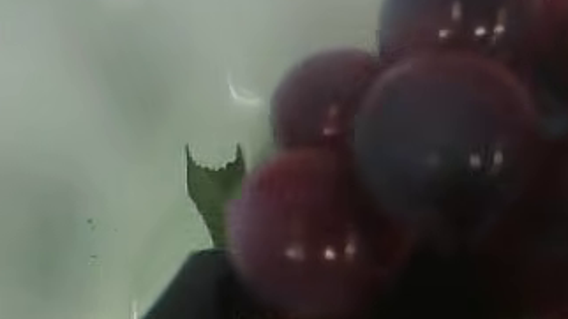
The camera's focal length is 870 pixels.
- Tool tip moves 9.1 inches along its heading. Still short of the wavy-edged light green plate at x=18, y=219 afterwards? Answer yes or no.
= No.
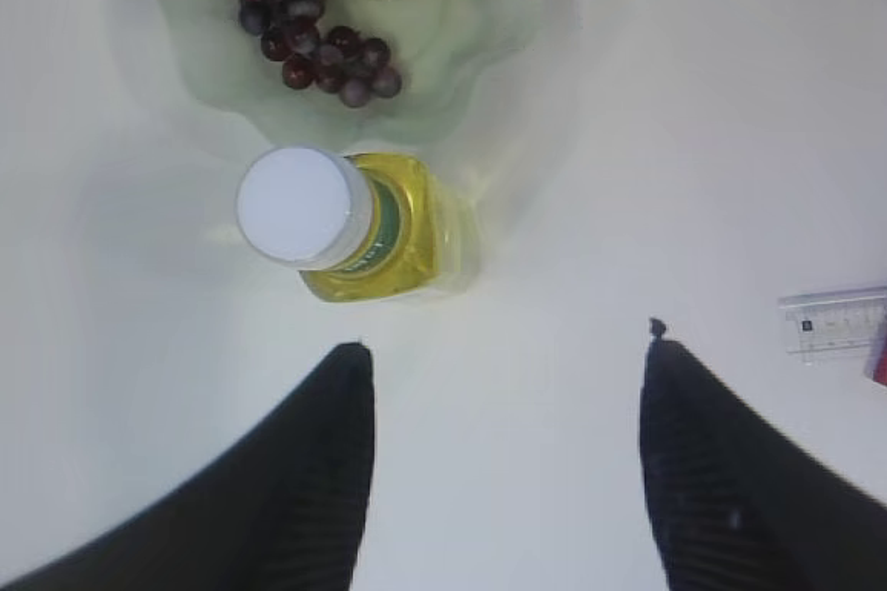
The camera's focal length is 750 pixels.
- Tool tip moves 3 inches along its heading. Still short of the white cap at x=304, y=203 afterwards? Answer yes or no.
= Yes.
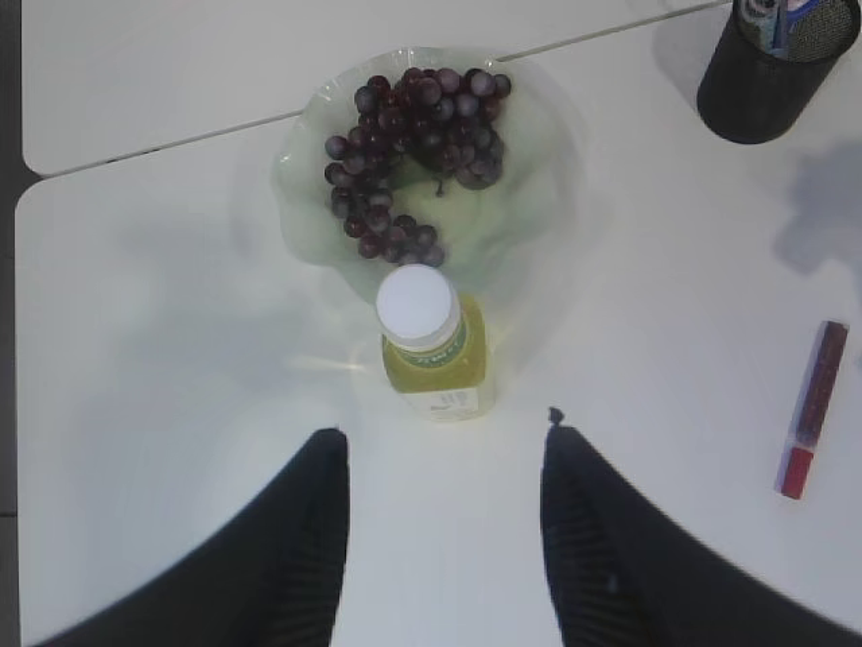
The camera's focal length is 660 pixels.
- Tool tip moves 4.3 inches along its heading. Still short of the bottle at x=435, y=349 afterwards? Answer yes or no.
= Yes.
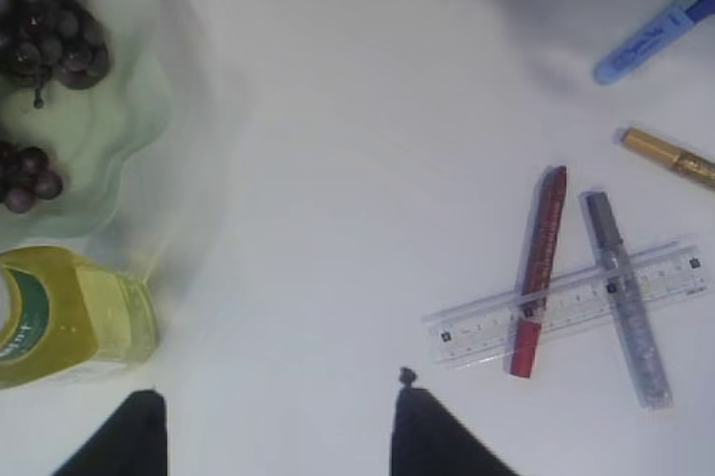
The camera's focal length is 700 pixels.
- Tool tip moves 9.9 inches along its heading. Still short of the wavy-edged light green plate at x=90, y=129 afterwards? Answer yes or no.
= Yes.
